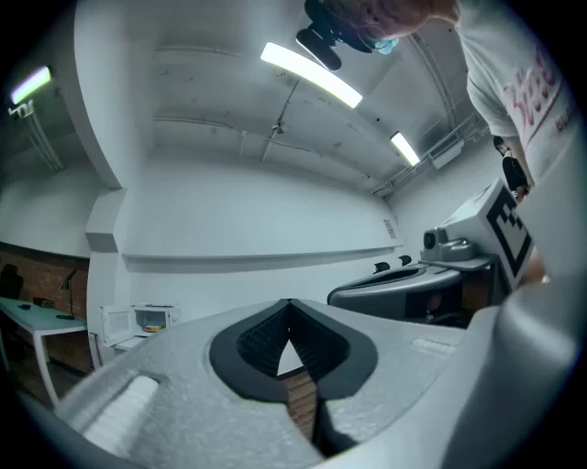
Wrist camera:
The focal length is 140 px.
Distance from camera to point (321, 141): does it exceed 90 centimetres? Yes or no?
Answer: yes
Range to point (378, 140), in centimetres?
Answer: approx. 207.7 centimetres
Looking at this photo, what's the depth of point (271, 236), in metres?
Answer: approx. 1.650 metres
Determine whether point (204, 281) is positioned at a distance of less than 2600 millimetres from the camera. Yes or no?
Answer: yes
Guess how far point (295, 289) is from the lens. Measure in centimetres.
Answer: approx. 166.7 centimetres
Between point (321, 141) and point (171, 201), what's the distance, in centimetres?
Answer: approx. 241.2 centimetres
